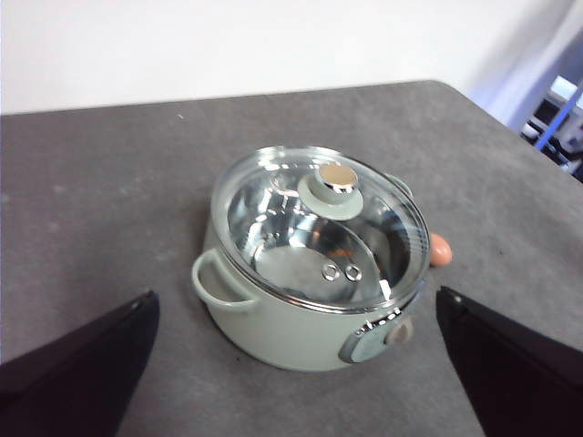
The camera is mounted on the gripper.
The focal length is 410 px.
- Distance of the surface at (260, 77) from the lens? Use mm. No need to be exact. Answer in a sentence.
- From where the picture was taken, the surface at (260, 77) is about 864 millimetres away.
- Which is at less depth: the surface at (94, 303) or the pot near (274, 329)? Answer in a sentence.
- Between the pot near (274, 329) and the surface at (94, 303), the nearer to the camera turns out to be the pot near (274, 329).
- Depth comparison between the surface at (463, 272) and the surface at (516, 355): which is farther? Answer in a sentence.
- Seen from the camera, of the surface at (463, 272) and the surface at (516, 355) the further one is the surface at (463, 272).
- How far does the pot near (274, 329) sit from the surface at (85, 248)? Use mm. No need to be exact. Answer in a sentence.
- The direct distance between the surface at (85, 248) and the pot near (274, 329) works out to 279 millimetres.
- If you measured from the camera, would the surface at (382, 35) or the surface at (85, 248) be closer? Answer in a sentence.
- For the surface at (382, 35) versus the surface at (85, 248), closer to the camera is the surface at (85, 248).
